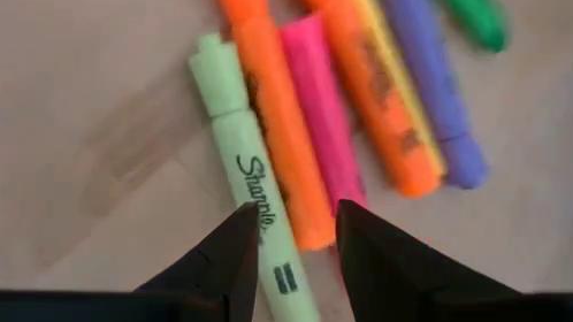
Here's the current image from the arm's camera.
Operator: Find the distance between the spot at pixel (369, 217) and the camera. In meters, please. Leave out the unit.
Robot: 0.095
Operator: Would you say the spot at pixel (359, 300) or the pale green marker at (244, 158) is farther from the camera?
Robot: pale green marker at (244, 158)
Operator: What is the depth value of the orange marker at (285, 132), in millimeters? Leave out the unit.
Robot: 146
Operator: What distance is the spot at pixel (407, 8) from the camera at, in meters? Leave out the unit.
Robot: 0.158
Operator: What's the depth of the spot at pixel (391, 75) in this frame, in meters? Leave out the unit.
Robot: 0.158
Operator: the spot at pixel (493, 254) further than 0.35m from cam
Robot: No
